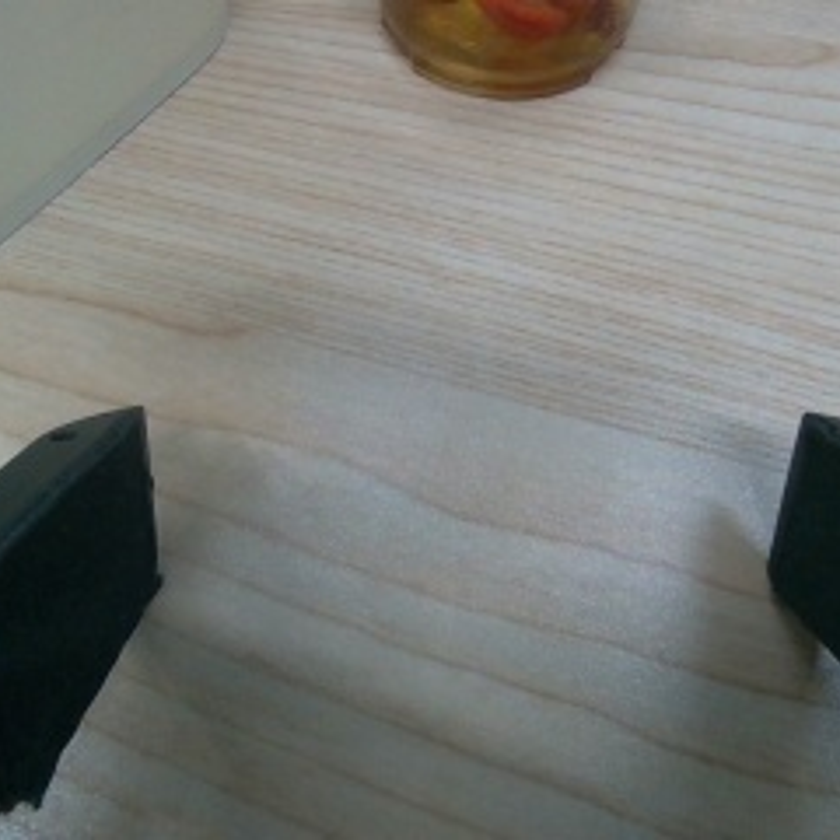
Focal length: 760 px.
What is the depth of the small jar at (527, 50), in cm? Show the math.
Real size ≈ 3.9 cm
Endpoints: (400, 50), (610, 50)
Size in pixels = 610 - 400 = 210 px
Depth = focal length * real size / size in pixels = 760 * 3.9 / 210 = 14.1 cm
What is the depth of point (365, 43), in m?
0.15
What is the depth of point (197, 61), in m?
0.15
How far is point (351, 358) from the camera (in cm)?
11.6
